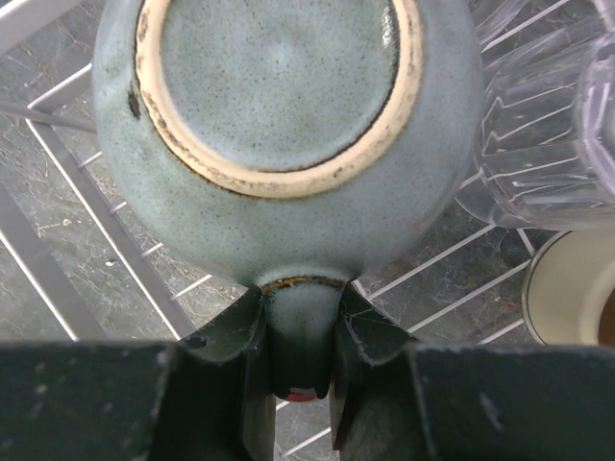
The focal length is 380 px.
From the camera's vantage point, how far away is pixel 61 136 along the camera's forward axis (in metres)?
0.225

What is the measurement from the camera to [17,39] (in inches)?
4.73

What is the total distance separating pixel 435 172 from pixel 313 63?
3.2cm

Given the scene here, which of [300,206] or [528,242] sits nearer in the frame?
[300,206]

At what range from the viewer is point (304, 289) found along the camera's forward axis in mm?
81

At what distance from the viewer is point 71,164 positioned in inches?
8.90

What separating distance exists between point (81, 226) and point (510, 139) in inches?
9.31

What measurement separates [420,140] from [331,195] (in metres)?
0.020

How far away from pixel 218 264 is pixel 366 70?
5.0 centimetres

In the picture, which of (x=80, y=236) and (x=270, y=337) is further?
(x=80, y=236)

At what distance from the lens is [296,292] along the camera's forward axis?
0.082 m

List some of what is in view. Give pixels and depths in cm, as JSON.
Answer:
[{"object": "mug", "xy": [289, 115], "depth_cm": 6.8}]

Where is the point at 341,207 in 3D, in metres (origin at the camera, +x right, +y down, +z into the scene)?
(0.007, -0.005, 0.072)

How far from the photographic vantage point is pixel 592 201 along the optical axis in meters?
0.110

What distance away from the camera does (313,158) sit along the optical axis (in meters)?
0.070

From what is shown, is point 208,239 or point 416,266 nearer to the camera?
point 208,239

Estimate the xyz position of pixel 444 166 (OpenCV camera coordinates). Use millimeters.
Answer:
(28, -13, 76)

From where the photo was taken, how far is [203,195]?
7.3 centimetres
